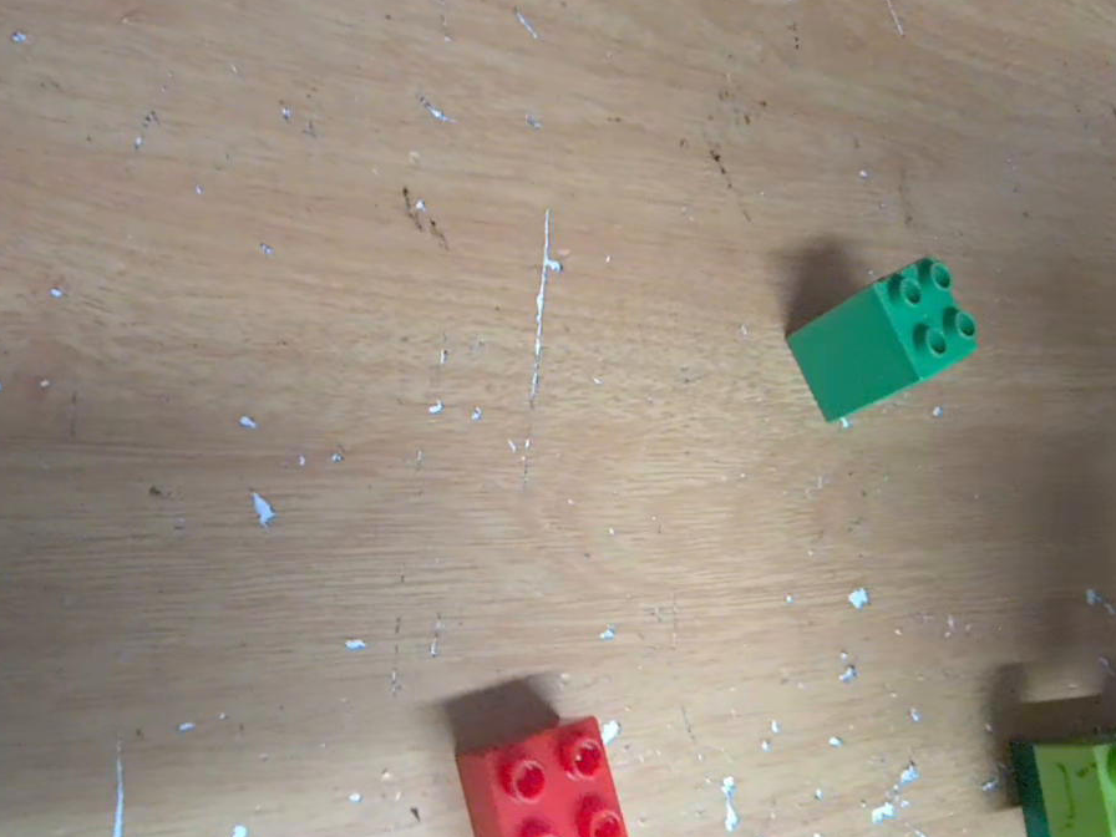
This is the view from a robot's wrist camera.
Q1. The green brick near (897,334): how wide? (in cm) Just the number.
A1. 3.1

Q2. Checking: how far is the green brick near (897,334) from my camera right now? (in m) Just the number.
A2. 0.256

